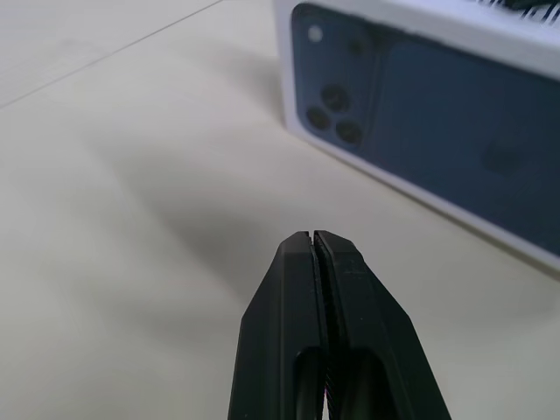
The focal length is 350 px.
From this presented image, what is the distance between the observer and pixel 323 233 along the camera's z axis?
8.8cm

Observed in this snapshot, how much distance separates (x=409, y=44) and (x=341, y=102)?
0.149 ft

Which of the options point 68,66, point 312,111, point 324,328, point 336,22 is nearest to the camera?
point 324,328

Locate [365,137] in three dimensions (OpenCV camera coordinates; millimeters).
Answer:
(41, -36, 168)

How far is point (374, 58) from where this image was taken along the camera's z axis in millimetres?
132

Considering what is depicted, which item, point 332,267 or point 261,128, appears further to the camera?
point 261,128

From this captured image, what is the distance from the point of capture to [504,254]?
0.158 meters

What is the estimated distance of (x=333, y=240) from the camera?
0.083 metres

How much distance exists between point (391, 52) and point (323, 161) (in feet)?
0.237

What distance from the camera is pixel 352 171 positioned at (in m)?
0.184

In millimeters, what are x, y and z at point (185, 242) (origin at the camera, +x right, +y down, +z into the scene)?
(-45, 15, 163)

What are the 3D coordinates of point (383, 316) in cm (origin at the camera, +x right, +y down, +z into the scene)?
(1.9, 1.9, 6.3)

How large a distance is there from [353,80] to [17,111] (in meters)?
0.209

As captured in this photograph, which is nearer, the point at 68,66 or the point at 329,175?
the point at 329,175

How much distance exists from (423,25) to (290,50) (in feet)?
0.212

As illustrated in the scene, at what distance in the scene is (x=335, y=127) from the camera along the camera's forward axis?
17.6 centimetres

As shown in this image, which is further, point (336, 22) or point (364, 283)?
point (336, 22)

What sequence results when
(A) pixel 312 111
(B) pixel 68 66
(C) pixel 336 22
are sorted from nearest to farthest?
1. (C) pixel 336 22
2. (A) pixel 312 111
3. (B) pixel 68 66

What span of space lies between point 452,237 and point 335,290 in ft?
0.389

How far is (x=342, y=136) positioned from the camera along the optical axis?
0.177 m

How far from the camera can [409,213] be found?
0.556ft

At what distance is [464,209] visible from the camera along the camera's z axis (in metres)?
0.160

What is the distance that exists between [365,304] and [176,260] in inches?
4.45
